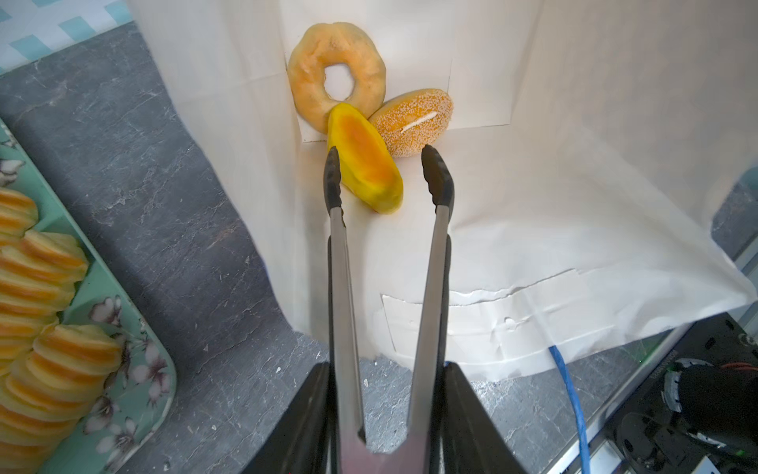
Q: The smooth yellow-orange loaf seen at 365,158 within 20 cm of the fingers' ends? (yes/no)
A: Yes
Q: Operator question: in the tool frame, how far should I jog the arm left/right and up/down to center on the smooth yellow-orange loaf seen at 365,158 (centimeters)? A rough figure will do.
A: Left: 1 cm, up: 4 cm
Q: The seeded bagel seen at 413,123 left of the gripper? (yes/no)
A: No
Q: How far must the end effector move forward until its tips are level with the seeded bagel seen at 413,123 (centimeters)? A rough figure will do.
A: Around 22 cm
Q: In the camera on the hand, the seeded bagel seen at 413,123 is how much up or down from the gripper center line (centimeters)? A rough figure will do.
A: Up: 6 cm
